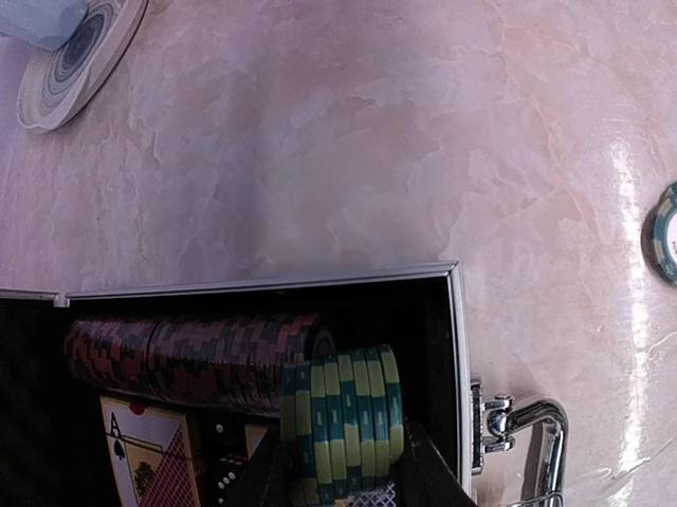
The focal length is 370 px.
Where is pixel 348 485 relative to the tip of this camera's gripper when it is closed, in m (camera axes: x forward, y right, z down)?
(-0.022, 0.001, 0.000)

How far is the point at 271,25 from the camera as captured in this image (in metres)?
0.187

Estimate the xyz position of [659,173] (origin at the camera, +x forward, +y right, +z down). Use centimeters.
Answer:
(11.6, 13.7, -3.5)

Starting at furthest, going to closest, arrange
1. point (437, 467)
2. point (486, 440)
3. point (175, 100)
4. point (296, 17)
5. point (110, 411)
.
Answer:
point (175, 100) → point (296, 17) → point (110, 411) → point (486, 440) → point (437, 467)

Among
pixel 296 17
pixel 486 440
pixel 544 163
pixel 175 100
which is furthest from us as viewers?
pixel 175 100

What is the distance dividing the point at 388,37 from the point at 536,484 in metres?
0.211

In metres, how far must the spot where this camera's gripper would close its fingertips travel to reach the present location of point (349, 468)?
0.023

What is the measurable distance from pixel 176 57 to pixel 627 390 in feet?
1.014

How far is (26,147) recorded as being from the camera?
0.913 feet

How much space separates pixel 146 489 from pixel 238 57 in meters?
0.243

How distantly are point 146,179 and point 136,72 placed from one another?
0.096m

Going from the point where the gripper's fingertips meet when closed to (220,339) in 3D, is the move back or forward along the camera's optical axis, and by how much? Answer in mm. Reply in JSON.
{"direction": "forward", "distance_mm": 31}

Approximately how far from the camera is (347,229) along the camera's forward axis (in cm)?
15.8

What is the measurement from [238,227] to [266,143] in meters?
0.044

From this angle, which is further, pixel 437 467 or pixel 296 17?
pixel 296 17

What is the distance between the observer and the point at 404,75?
15.8 cm

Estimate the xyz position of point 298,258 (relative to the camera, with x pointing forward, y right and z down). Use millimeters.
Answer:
(164, -18, 2)

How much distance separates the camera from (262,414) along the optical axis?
124 millimetres

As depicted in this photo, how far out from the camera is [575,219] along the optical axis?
0.421 ft

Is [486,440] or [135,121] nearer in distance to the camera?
[486,440]

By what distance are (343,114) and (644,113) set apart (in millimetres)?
143

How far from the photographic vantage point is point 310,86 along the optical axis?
0.566ft

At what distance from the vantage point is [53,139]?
256 mm

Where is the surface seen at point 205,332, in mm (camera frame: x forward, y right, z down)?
(129, -49, 29)

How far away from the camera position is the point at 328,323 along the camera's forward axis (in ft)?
0.419

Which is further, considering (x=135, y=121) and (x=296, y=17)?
(x=135, y=121)

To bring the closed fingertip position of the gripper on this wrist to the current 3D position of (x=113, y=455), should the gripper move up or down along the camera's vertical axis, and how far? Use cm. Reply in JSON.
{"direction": "down", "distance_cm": 5.9}
